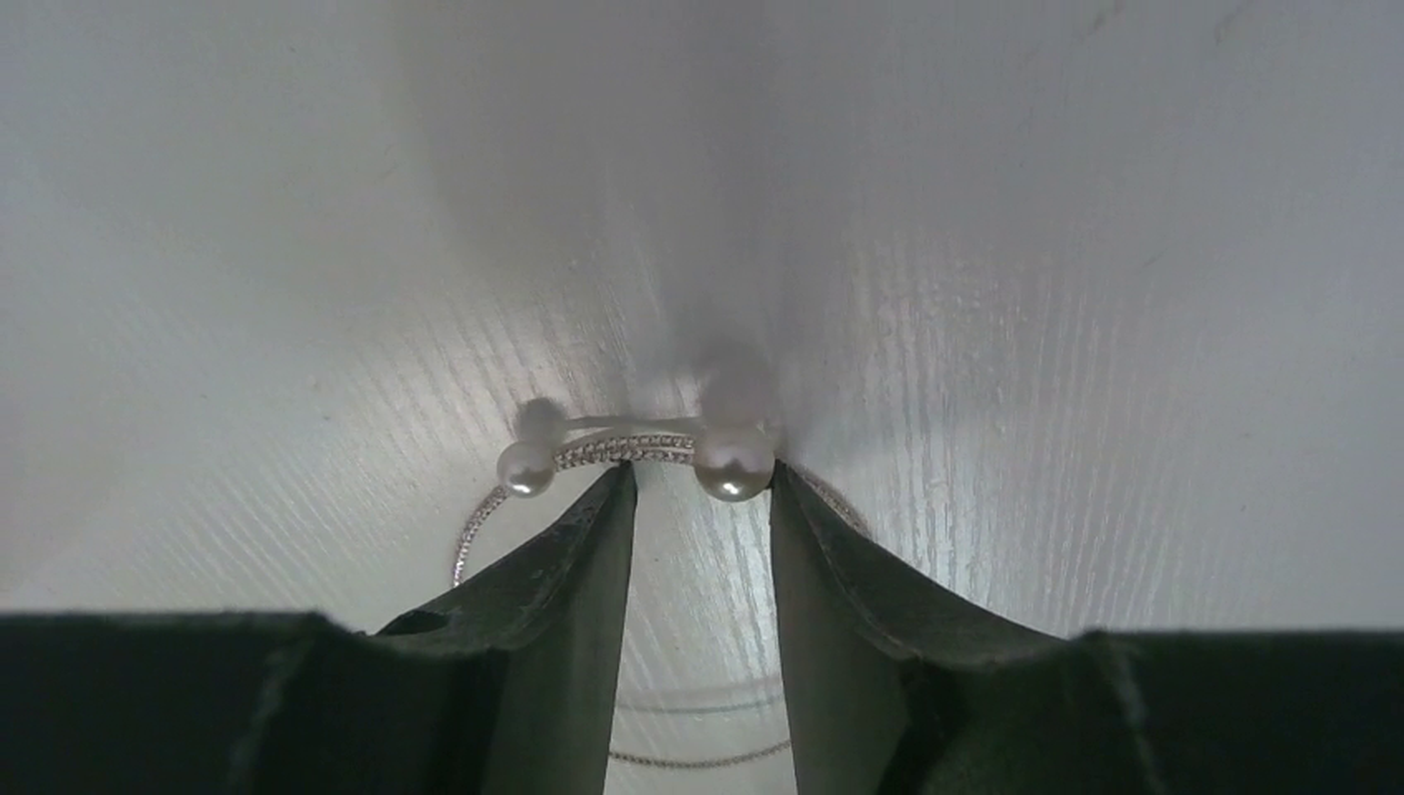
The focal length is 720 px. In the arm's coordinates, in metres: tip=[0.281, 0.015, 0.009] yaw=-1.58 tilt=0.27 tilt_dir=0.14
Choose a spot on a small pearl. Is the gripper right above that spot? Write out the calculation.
Small pearl: at (734, 454)
Where the gripper would land: (700, 478)
Error right in the image ≈ 0.007 m
Error up in the image ≈ 0.007 m
Image right, in the arm's axes = (cos(yaw), sin(yaw)) = (cos(-1.58), sin(-1.58)) = (-0.009, -1.000)
Image up, in the arm's axes = (-sin(yaw), cos(yaw)) = (1.000, -0.009)
Move = error right × image right + error up × image up = 0.007 × (-0.009, -1.000) + 0.007 × (1.000, -0.009) = (0.007, -0.007) m
Target = tip + move = (0.281, 0.015) + (0.007, -0.007) = (0.288, 0.008) m
Length of the move = √(0.007² + (-0.007)²) = 0.010 m
Lined up (within 0.02 m)? 0.010 < 0.02, so yes
